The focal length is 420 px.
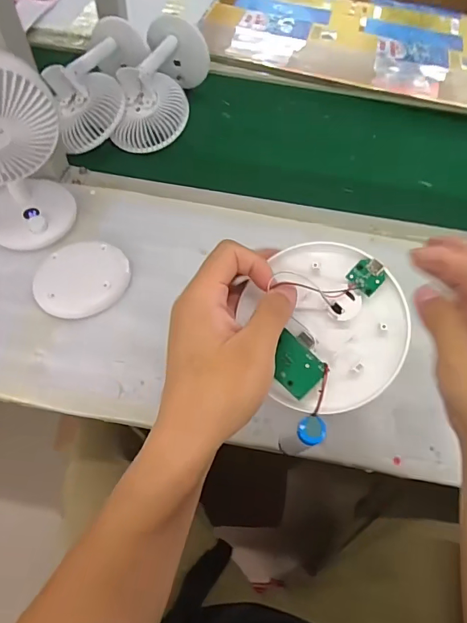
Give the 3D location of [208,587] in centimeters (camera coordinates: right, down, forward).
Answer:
(-2.9, 32.4, 49.5)

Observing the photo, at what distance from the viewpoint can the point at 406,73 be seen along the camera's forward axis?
77.5cm

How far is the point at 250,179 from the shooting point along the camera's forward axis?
66.3cm

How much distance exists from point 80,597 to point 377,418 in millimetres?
321

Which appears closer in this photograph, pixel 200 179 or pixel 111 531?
pixel 111 531

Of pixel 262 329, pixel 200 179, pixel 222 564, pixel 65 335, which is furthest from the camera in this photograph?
pixel 200 179

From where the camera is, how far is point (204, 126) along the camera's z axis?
681 mm

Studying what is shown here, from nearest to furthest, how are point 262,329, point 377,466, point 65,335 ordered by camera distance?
point 262,329, point 377,466, point 65,335

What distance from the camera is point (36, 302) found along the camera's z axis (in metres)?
0.473

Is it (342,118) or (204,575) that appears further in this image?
(342,118)

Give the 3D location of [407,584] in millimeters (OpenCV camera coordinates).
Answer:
(201, 316, 488)

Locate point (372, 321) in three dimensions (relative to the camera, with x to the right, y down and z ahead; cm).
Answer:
(9.0, 0.6, 27.4)

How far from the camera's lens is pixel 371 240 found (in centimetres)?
57.3

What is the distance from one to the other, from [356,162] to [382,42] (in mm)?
341

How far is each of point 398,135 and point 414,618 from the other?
0.687 meters

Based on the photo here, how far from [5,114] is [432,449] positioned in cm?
51.9

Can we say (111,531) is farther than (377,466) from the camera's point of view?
No

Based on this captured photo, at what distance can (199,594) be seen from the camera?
47.9cm

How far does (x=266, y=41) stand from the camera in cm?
80.4

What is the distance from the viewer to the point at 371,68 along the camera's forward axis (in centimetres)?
77.9

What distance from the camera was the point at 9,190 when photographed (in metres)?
0.520

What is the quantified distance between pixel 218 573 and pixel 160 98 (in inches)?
25.83

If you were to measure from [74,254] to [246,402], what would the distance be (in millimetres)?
348
